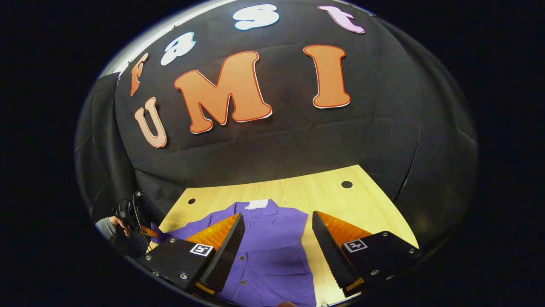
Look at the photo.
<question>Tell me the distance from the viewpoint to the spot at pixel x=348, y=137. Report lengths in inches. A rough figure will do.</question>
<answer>22</answer>
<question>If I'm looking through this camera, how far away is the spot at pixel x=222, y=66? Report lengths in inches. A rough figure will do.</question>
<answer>14</answer>
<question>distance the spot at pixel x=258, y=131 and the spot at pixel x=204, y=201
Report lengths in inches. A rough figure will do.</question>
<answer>20</answer>
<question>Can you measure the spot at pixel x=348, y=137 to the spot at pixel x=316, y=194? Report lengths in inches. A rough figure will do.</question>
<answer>13</answer>
